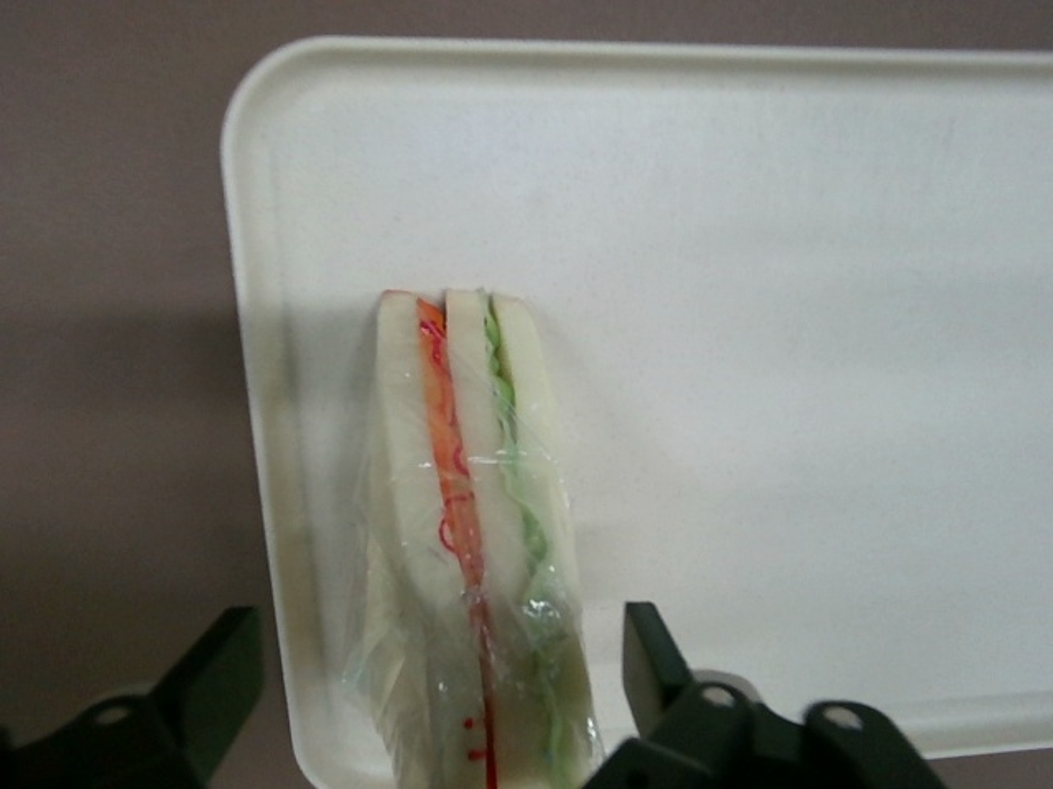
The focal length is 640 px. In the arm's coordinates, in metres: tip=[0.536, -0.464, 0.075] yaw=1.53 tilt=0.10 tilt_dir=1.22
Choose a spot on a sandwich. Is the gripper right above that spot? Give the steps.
Sandwich: at (473, 678)
Where the gripper would land: (483, 607)
Offset right in the image ≈ -0.004 m
Offset up in the image ≈ -0.006 m
Image right, in the arm's axes = (cos(yaw), sin(yaw)) = (cos(1.53), sin(1.53)) = (0.041, 0.999)
Image up, in the arm's axes = (-sin(yaw), cos(yaw)) = (-0.999, 0.041)
Move = offset right × image right + offset up × image up = -0.004 × (0.041, 0.999) + (-0.006) × (-0.999, 0.041) = (0.006, -0.004) m
New position = tip + move = (0.536, -0.464) + (0.006, -0.004) = (0.542, -0.468) m
Distance to move = √(0.006² + (-0.004)²) = 0.007 m
Lined up (within 0.02 m)? 0.007 < 0.02, so yes
